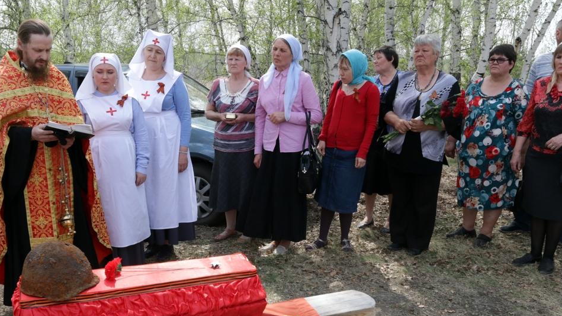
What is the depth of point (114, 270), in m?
2.168
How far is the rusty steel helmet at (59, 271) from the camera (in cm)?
199.3
